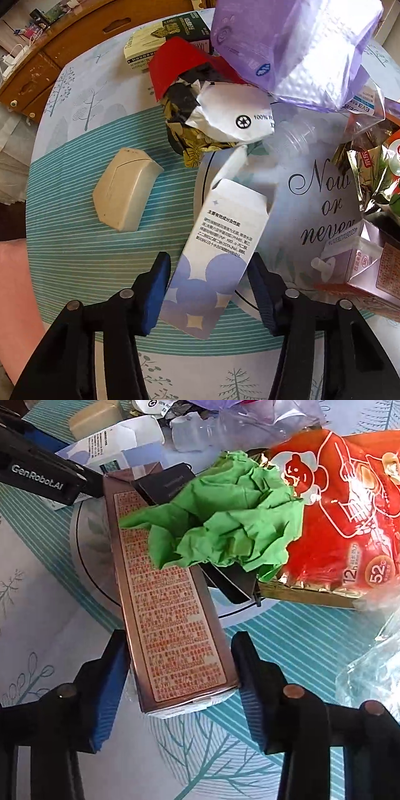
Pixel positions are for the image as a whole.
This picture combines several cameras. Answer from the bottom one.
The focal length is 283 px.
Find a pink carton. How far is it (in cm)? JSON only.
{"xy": [169, 603], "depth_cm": 11.4}
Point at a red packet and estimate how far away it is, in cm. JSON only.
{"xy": [359, 503], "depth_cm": 13.3}
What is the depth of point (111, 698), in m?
0.08
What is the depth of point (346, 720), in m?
0.06
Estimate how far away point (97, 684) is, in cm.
8.1
